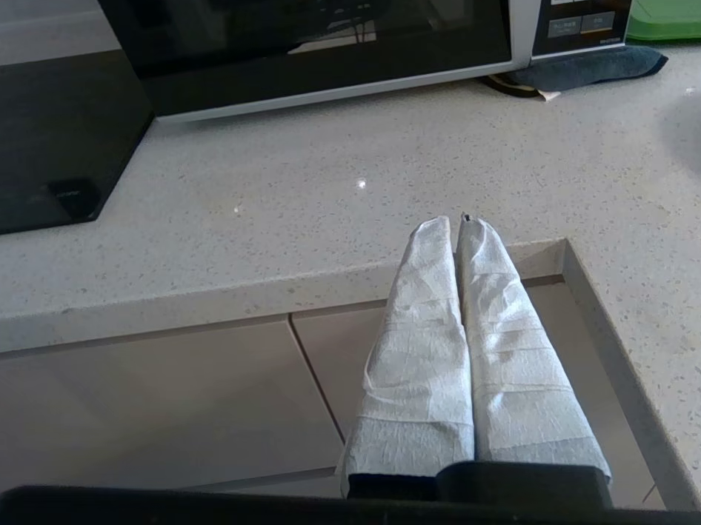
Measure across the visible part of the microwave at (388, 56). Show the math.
True size ≈ 41.2 cm
Edge pixels: (127, 56), (558, 56)
Apparent size = 558 − 127 = 431 px
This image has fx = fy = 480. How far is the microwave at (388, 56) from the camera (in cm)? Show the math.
Depth = focal length × true size / apparent size = 480 × 41.2 / 431 = 45.9 cm
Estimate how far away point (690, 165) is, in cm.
38.9
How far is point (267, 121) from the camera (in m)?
0.505
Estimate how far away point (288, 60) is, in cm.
45.1
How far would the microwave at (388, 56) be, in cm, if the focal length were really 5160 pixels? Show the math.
Depth = focal length × true size / apparent size = 5160 × 41.2 / 431 = 493.3 cm
